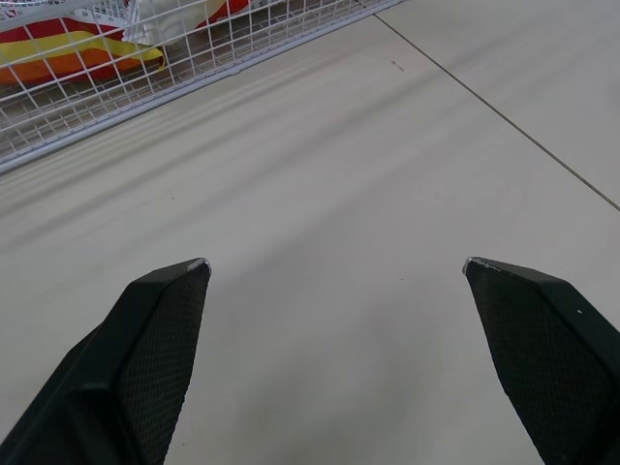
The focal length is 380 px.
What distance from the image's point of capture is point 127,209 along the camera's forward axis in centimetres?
22.9

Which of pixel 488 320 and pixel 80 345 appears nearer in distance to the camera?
pixel 80 345

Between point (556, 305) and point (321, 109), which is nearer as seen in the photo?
point (556, 305)

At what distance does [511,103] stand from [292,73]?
0.575 feet

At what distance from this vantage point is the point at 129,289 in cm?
7.3

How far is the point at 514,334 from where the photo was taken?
0.264 ft

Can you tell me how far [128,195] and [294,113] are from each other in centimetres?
12.7

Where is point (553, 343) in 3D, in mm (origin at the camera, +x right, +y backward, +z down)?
(44, -68, 20)

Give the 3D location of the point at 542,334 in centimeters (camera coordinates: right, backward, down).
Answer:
(4.4, -7.1, 1.9)

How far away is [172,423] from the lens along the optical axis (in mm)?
76

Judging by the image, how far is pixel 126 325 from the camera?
64 millimetres

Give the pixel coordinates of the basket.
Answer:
(145, 59)

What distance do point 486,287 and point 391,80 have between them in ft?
0.821

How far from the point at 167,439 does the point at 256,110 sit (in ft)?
0.785

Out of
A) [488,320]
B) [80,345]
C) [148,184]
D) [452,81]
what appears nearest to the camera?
[80,345]

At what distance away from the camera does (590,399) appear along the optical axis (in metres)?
0.060

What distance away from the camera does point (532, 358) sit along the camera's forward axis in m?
0.074

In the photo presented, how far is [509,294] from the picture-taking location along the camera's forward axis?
83mm
